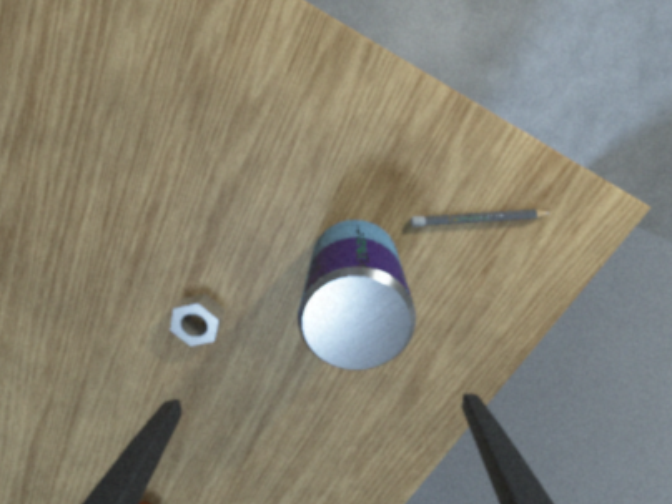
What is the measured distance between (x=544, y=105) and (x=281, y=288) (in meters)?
0.909

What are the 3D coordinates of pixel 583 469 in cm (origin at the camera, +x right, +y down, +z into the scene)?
(39.0, 34.5, 59.6)

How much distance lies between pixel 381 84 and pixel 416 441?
35.2cm

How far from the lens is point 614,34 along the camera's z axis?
36.03 inches

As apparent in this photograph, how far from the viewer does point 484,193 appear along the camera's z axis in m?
0.323

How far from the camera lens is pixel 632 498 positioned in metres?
0.511

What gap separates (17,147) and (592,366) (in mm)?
823

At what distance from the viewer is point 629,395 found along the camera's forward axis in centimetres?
58.4

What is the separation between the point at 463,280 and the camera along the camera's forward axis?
350 millimetres

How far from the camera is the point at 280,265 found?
1.148ft

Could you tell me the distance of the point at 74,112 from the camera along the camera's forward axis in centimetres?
31.2

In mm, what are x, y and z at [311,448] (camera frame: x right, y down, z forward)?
(-26, 215, 424)

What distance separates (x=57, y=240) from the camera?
34.8 centimetres

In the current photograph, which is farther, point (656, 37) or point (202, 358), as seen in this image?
point (656, 37)

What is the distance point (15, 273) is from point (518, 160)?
1.429 feet

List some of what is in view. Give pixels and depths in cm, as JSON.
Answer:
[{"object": "can", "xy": [356, 298], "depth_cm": 23.7}, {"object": "pencil", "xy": [476, 217], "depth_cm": 32.2}, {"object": "nut", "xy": [190, 325], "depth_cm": 36.5}]
